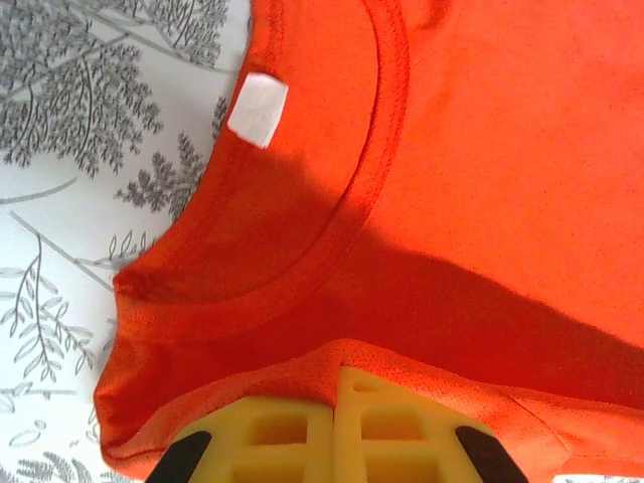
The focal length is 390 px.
Prompt: Which is at less depth: the white label or the orange cloth?
Response: The white label.

Prompt: how wide the white label is?
Response: 0.7 inches.

Prompt: Measure the white label for me, longest side.
Response: 1.1 inches.

Prompt: What is the Euclidean distance between the orange cloth at column 435, row 223 and the white label at column 254, row 120?
Response: 4.0 inches.

